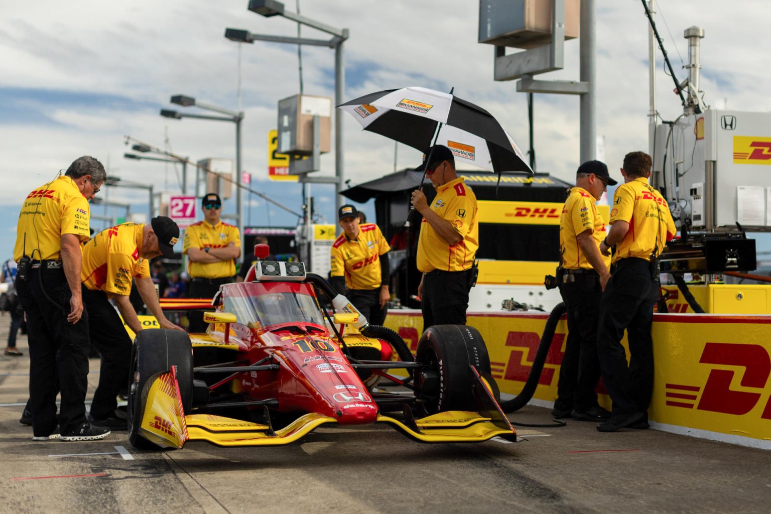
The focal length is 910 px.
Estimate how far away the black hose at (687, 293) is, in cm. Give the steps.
Edges: (675, 273), (699, 313)
True span ≈ 42.6 cm
Span in the image = sqrt((699 - 675)^2 + (313 - 273)^2) = 47 px
Distance from the camera = focal length * true span / span in the image = 910 * 42.6 / 47 = 824.8 cm
